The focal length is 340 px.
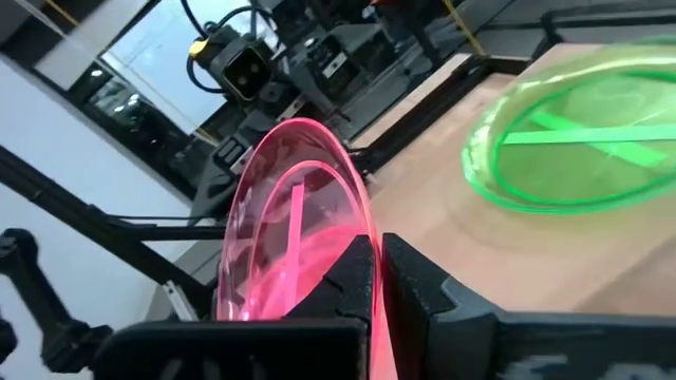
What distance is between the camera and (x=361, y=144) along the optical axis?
76.0cm

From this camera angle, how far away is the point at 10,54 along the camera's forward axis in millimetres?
2487

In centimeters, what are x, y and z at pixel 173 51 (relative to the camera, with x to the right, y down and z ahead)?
(-125.7, -102.6, 249.7)

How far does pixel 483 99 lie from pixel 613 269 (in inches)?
19.13

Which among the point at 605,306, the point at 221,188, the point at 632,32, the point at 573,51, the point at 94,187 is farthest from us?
the point at 94,187

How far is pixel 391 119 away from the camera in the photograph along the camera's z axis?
754 mm

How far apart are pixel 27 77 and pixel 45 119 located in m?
0.355

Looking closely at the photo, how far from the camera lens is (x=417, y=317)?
0.065 meters

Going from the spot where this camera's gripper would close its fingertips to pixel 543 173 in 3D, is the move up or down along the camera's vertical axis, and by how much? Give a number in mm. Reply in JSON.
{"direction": "up", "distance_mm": 30}

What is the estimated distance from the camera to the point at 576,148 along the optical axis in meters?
0.219

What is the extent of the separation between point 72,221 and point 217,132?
2.456 m

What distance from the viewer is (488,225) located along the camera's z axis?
22.4cm

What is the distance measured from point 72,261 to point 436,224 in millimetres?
2838

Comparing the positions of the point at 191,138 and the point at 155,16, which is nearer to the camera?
the point at 155,16

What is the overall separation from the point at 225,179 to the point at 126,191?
2395 mm

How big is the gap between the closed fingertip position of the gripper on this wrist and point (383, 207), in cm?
20.0

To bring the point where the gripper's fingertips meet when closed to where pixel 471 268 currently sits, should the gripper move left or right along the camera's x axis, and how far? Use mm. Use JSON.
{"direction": "right", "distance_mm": 67}

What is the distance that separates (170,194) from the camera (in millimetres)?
3140

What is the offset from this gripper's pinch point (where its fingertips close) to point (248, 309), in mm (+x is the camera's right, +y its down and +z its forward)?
(-61, 44, 69)

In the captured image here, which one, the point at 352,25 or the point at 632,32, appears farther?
the point at 352,25

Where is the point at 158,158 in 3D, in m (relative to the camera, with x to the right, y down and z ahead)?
(-1.651, -0.283, 3.027)

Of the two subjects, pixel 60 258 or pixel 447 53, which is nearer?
pixel 60 258

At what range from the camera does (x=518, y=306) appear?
177 millimetres

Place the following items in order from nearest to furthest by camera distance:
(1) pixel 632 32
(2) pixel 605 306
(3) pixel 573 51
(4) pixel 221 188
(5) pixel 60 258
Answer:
(2) pixel 605 306
(1) pixel 632 32
(3) pixel 573 51
(4) pixel 221 188
(5) pixel 60 258

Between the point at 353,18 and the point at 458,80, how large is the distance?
2.779m

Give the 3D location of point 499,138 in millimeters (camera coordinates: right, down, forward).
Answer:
(121, -40, 266)

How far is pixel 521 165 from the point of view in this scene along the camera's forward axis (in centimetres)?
23.8
